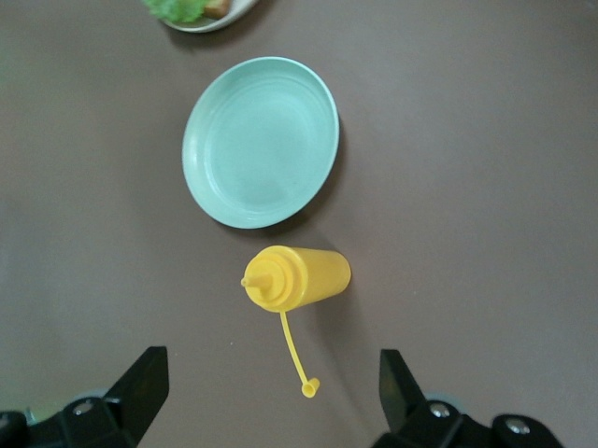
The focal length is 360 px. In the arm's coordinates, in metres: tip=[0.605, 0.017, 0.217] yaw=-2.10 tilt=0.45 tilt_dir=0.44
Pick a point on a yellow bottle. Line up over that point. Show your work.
Yellow bottle: pixel (285, 279)
Spot straight below the gripper: (369, 309)
Error right in the picture: about -0.026 m
Error up in the picture: about 0.034 m
Picture right, in the arm's axes = (cos(yaw), sin(yaw)) = (cos(-2.10), sin(-2.10)) = (-0.505, -0.863)
Picture up, in the arm's axes = (-sin(yaw), cos(yaw)) = (0.863, -0.505)
Move = error right * picture right + error up * picture up = -0.026 * (-0.505, -0.863) + 0.034 * (0.863, -0.505) = (0.042, 0.005) m
Target = tip + move = (0.605, 0.017) + (0.042, 0.005) = (0.647, 0.022) m
Distance to move = sqrt(0.042^2 + 0.005^2) = 0.042 m
Lined up to begin with (within 0.02 m)? 0.042 >= 0.02, so no
